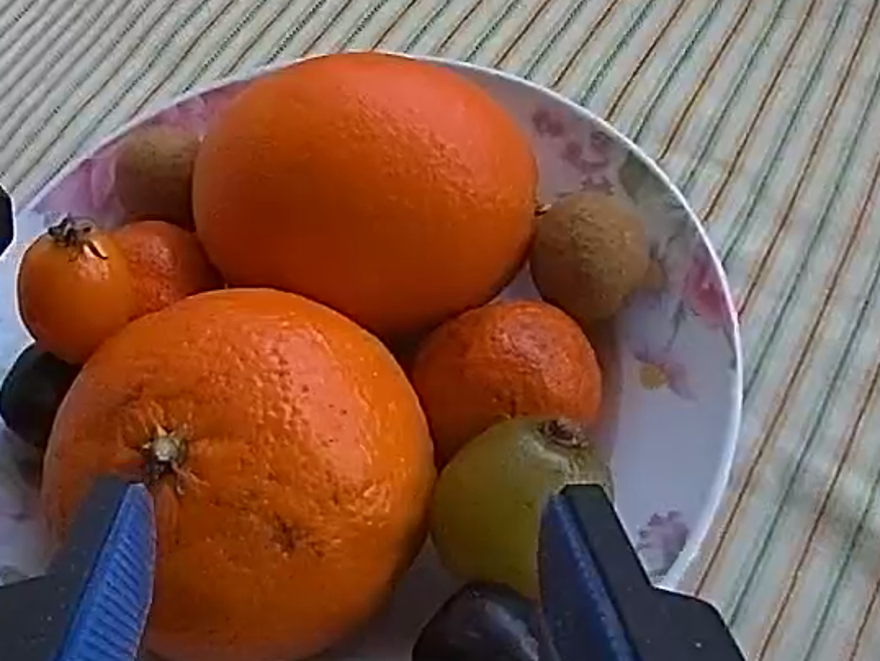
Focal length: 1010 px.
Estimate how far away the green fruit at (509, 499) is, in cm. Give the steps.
Actual size ~ 3.3 cm
Opposite edges: (462, 582), (557, 419)
Apparent size = sqrt((557 - 462)**2 + (582 - 419)**2) = 189 px
Distance from the camera = focal length * actual size / apparent size = 1010 * 3.3 / 189 = 17.6 cm
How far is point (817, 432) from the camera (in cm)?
20.8
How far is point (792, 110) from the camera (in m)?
0.264
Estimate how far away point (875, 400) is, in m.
0.210
